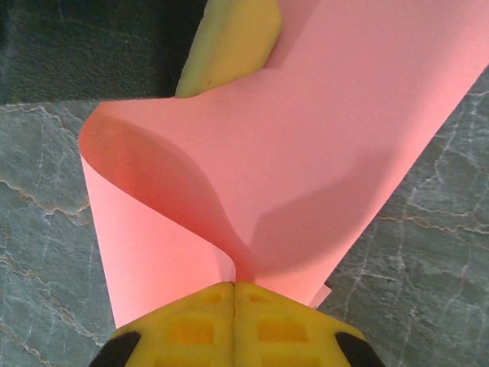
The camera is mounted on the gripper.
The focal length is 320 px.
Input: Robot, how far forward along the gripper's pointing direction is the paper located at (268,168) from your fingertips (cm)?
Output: 2.1 centimeters
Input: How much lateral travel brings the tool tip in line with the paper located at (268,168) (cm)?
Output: right by 1.0 centimeters
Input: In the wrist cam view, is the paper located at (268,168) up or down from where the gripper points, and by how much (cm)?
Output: up by 3.2 centimeters
